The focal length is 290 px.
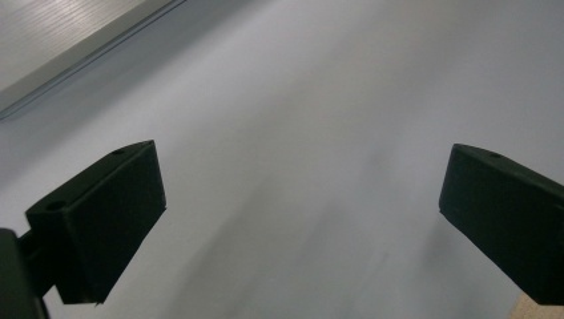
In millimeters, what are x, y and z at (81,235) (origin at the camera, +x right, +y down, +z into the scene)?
(-42, 16, 60)

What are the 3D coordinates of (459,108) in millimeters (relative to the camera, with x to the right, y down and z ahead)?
(94, -27, 152)

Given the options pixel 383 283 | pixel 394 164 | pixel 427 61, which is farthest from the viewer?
pixel 427 61

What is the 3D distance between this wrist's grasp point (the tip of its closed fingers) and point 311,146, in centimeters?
3.6

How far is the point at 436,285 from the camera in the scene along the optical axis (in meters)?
0.113

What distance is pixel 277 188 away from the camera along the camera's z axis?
0.448 feet

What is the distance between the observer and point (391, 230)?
0.124m

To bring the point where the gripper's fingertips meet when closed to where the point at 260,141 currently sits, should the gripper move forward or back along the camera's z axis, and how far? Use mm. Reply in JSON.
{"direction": "forward", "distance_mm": 38}

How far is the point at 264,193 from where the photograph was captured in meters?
0.135

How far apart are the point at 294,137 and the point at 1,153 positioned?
0.522 feet

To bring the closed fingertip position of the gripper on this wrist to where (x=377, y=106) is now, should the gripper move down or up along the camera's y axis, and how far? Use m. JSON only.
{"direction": "up", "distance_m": 0.030}

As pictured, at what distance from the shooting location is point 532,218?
0.065 m

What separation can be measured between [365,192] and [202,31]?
5.84 inches

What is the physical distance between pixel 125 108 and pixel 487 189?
0.175m

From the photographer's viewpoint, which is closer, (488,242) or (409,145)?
(488,242)

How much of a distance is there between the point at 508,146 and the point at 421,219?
0.200 ft

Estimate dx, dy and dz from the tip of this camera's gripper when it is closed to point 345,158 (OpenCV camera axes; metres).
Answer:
(0.021, -0.002, 0.030)

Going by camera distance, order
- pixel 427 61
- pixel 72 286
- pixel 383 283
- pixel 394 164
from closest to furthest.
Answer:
1. pixel 72 286
2. pixel 383 283
3. pixel 394 164
4. pixel 427 61

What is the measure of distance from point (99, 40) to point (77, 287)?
0.169 m

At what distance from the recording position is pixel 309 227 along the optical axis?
12.6 centimetres

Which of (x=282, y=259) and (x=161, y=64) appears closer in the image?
(x=282, y=259)

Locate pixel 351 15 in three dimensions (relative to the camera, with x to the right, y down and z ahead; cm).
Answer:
(4.6, -9.6, 19.0)

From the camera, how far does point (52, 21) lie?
7.25 inches

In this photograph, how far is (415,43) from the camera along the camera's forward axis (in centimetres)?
17.6

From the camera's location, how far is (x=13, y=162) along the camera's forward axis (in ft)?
0.501

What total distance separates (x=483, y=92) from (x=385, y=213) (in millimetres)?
92

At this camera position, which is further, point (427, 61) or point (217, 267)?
point (427, 61)
